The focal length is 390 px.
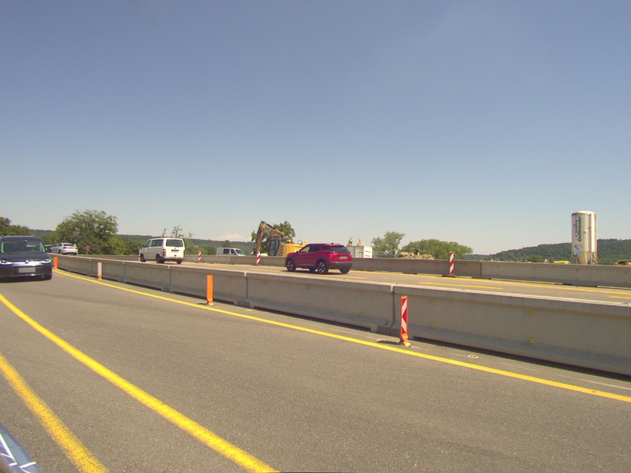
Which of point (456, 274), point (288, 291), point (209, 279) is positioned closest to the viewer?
point (288, 291)

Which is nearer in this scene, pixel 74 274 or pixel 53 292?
pixel 53 292

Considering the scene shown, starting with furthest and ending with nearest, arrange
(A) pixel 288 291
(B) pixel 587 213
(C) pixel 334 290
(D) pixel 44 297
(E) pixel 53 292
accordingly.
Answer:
(B) pixel 587 213, (E) pixel 53 292, (D) pixel 44 297, (A) pixel 288 291, (C) pixel 334 290

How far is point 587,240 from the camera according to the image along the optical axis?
51284mm

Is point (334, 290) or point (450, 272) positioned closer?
point (334, 290)

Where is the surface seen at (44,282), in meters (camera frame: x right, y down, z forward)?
(-10.65, 1.76, 15.26)

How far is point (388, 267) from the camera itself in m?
22.3

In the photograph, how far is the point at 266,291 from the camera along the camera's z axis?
8646 mm

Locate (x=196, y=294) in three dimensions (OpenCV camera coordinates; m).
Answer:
(-3.25, 1.53, 10.64)

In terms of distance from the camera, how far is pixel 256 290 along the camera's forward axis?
8899 millimetres

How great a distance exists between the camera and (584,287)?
14.4 m

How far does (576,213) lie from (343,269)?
47074mm

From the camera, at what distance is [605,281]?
1448 cm

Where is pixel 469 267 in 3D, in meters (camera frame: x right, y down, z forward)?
(7.15, 1.39, 18.49)

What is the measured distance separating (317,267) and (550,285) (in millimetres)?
10069

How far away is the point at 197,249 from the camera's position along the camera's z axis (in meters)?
39.9

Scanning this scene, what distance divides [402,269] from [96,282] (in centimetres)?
1474

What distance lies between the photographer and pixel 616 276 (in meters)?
14.3

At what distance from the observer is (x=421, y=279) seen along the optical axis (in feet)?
59.2

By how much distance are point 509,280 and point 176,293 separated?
13.8 meters

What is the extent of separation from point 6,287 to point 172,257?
15.3 m

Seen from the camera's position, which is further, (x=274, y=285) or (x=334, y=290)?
(x=274, y=285)

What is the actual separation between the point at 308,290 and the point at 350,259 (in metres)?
11.3
